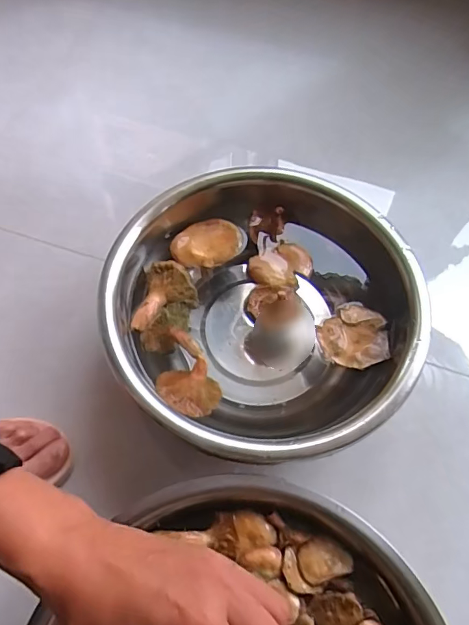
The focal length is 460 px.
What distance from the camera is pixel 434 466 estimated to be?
52.4cm

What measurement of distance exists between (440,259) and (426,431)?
918 mm

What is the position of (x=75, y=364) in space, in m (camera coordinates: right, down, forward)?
(-0.190, 0.062, 0.551)

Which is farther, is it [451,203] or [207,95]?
[451,203]

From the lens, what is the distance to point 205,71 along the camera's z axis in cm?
81.1

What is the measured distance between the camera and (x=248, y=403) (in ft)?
1.692

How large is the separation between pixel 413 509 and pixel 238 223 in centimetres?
38.6

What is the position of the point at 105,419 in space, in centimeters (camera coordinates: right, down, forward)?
(-14.5, 12.0, 52.1)

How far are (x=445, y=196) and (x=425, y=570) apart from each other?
955 millimetres

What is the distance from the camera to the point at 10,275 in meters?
0.618

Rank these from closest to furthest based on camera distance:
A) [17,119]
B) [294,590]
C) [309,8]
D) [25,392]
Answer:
[294,590]
[25,392]
[17,119]
[309,8]

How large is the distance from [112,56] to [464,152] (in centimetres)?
79.7

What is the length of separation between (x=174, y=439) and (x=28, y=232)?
1.176 feet

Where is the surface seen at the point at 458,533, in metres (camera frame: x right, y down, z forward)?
(0.239, 0.236, 0.494)

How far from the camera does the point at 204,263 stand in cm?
53.6

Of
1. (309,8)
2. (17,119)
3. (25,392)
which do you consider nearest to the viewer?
(25,392)

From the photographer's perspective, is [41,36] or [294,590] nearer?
[294,590]

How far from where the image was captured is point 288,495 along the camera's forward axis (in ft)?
1.321

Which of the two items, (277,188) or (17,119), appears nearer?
(277,188)

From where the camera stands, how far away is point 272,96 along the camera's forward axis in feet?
2.729

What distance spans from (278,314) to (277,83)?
493 mm

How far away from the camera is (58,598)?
0.243m

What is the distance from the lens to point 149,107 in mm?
787
